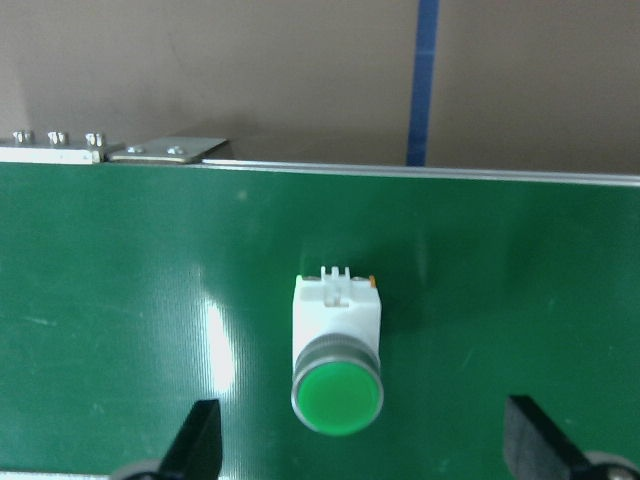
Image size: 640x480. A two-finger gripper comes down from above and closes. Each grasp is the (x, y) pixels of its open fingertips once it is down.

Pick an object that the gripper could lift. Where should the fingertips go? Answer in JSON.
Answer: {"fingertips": [[265, 336], [405, 338]]}

